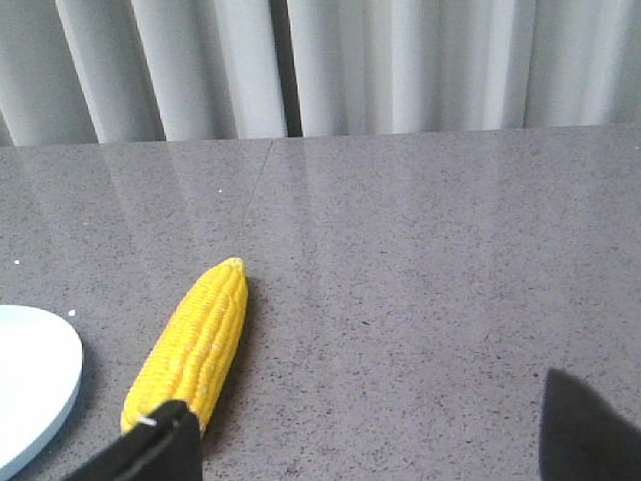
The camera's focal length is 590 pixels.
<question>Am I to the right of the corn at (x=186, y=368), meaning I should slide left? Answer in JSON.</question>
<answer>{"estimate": true}</answer>
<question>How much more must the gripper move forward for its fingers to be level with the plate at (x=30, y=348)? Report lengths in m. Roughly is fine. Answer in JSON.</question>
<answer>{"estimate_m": 0.28}</answer>
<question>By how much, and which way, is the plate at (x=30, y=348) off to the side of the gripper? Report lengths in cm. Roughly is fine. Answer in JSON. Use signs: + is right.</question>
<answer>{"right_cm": -24}</answer>
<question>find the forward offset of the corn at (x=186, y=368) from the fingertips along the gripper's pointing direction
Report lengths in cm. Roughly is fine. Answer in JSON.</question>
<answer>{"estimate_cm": 21}</answer>
